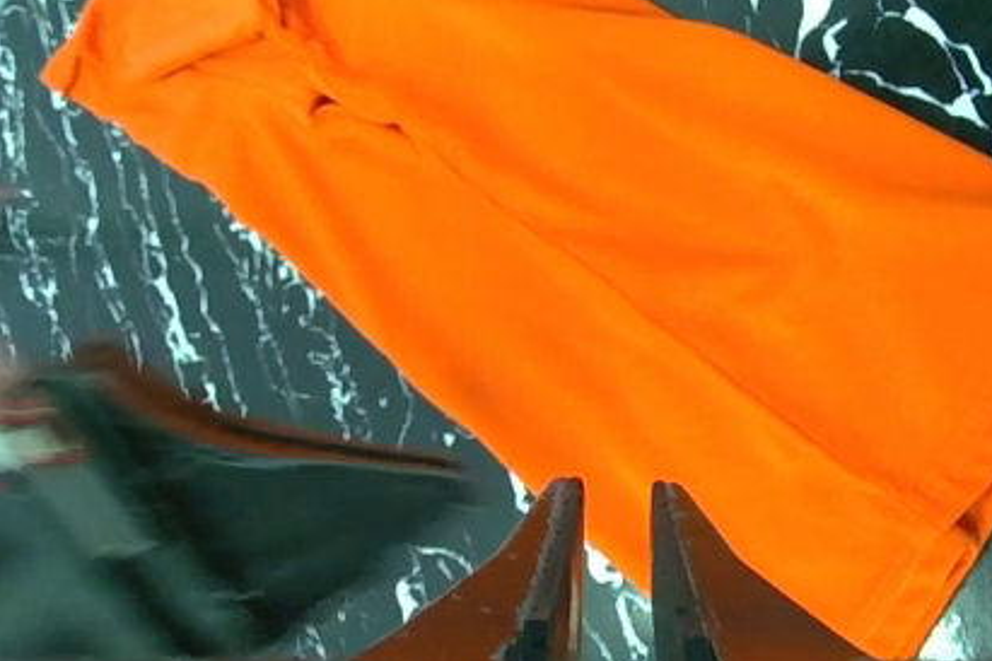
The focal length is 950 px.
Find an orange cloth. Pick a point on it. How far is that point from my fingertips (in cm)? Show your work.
Where the fingertips would meet: pixel (614, 500), depth ≈ 14.9 cm
Orange cloth: pixel (660, 256), depth ≈ 36.5 cm
Forward = object depth - fingertip depth = 36.5 - 14.9 = 21.6 cm
Right of the fingertips ≈ 1.5 cm
Down from the fingertips ≈ -6.6 cm
Straight-line distance = √(forward² + right² + down²) = √(21.6² + 1.5² + (-6.6)²) = 22.6 cm
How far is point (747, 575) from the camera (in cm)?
10.3
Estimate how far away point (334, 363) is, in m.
0.496
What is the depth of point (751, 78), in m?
0.336
